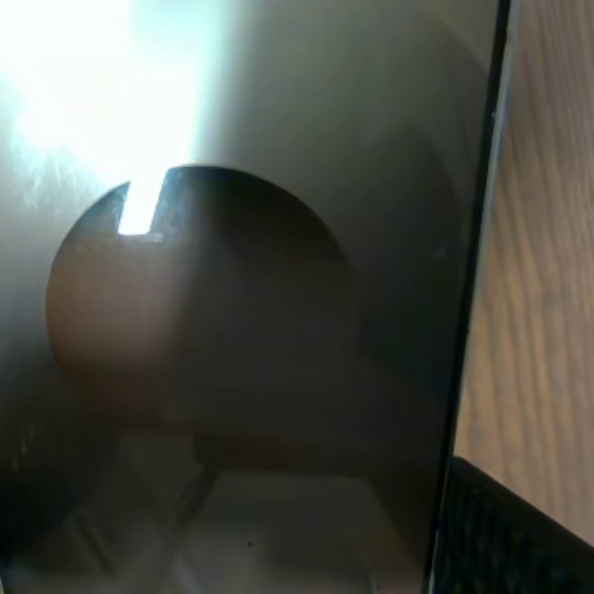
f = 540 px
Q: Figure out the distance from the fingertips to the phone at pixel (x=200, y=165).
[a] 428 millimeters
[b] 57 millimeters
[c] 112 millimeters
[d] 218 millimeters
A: b
